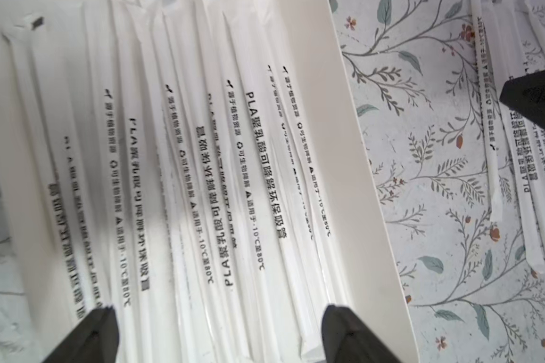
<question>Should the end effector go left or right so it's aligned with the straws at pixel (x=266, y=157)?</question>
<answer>right</answer>
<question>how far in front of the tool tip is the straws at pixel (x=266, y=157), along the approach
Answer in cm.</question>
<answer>11.4</answer>
